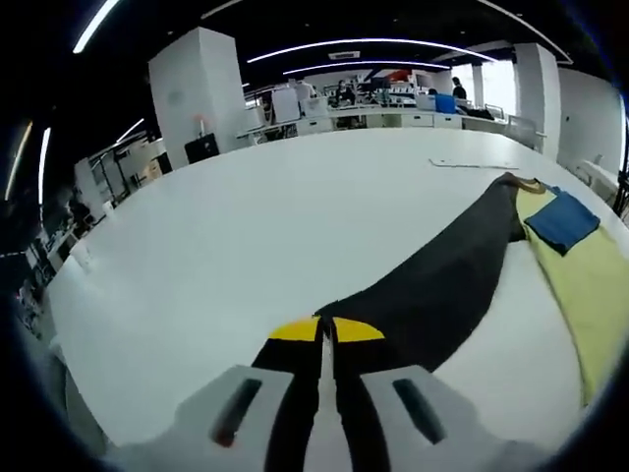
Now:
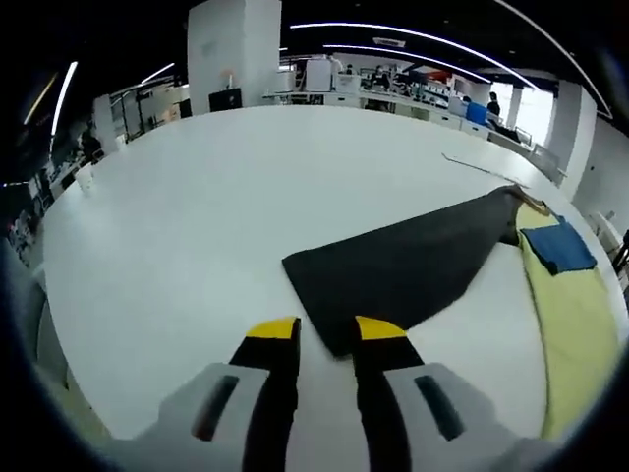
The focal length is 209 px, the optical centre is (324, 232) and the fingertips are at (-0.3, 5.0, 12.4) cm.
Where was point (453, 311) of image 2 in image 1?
[483, 328]
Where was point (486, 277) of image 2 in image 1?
[505, 284]
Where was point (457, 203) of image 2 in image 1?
[460, 213]
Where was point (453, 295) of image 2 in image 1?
[480, 313]
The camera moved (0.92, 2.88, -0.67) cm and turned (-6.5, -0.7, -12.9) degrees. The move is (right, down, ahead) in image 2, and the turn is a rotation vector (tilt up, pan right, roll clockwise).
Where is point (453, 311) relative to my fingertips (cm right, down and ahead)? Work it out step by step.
In image 1: (483, 328)
Lens distortion: too large to triangulate
Depth ≈ 13.4 cm
Right of the camera ≈ 10.3 cm
Down from the camera ≈ 6.3 cm
Offset = (right, down, depth) − fingertips = (10.3, 6.3, 13.4) − (-0.3, 5.0, 12.4) = (10.6, 1.3, 1.0) cm
Is that point where the fingertips would close? no
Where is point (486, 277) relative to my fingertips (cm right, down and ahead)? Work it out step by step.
In image 1: (505, 284)
Lens distortion: too large to triangulate
Depth ≈ 15.6 cm
Right of the camera ≈ 16.0 cm
Down from the camera ≈ 4.5 cm
Offset = (right, down, depth) − fingertips = (16.0, 4.5, 15.6) − (-0.3, 5.0, 12.4) = (16.3, -0.5, 3.2) cm
Is that point where the fingertips would close? no
